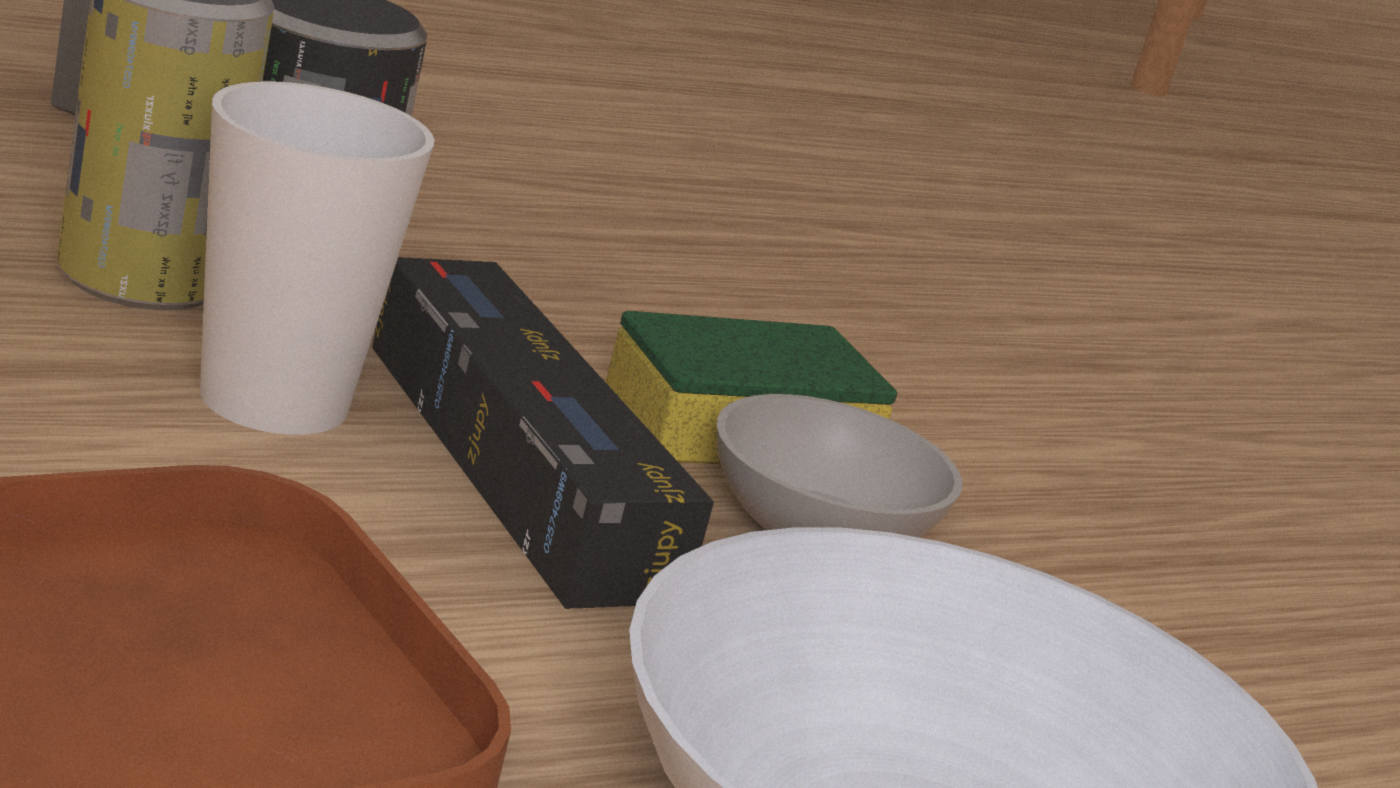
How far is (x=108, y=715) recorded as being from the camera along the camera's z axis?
0.563m

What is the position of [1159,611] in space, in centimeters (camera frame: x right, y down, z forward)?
(17.0, 8.0, 78.4)

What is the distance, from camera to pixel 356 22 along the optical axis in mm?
837

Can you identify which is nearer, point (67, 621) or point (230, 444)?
point (67, 621)

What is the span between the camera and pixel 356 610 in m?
0.642

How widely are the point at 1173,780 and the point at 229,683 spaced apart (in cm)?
27.3

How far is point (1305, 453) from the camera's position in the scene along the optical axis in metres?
0.974

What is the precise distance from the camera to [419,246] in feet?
3.089

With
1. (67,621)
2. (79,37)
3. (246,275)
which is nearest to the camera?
(67,621)

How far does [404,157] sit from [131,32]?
0.131 meters

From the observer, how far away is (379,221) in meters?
0.714

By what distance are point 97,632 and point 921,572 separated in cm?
24.7

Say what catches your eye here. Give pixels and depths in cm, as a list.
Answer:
- cup [300,247]: 70.7 cm
- box [538,432]: 70.0 cm

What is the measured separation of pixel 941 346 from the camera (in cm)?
98.7

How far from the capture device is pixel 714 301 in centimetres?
96.8

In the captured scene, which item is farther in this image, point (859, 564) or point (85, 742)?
point (859, 564)

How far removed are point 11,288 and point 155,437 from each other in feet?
0.403

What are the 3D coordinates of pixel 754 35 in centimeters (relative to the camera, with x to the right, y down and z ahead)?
(3.8, -24.8, 146.4)
